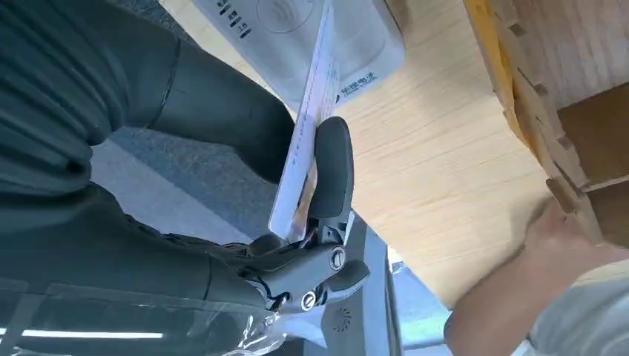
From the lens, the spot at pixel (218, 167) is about 60.8 inches away.
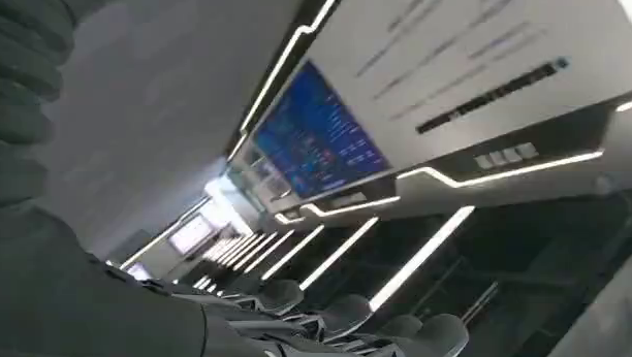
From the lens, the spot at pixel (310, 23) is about 164.8 inches away.
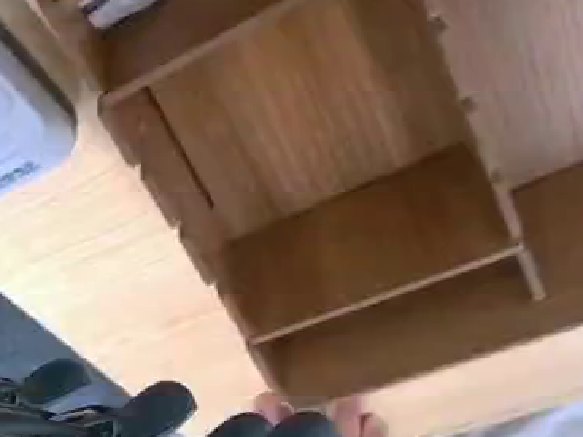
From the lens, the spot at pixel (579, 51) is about 10.3 inches away.
